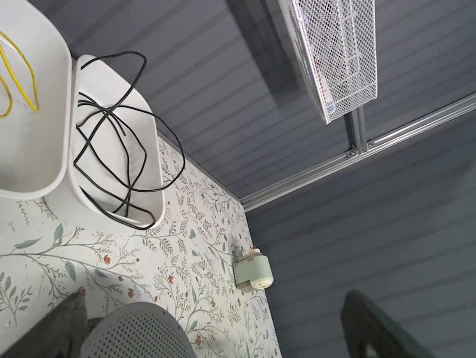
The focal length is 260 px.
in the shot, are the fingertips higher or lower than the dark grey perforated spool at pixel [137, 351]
In the shot, the fingertips appear higher than the dark grey perforated spool at pixel [137, 351].

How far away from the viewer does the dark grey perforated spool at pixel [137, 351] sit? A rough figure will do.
I'd estimate 25 cm.

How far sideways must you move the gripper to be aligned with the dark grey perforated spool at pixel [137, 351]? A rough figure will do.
Estimate: 7 cm left.

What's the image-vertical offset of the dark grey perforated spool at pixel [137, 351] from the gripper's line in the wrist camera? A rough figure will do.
Move 18 cm down.

